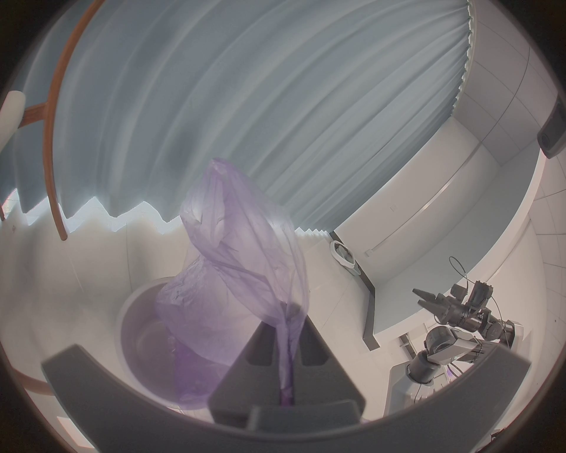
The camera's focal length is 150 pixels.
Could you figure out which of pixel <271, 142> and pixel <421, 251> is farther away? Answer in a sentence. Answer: It would be pixel <421, 251>.
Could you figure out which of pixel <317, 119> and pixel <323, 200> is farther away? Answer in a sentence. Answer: It would be pixel <323, 200>.
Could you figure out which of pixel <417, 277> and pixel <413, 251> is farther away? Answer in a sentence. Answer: It would be pixel <413, 251>.
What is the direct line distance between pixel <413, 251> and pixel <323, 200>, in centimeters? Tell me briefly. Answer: Straight line: 147.2cm.
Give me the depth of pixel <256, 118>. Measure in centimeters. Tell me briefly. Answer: 45.0cm from the camera.
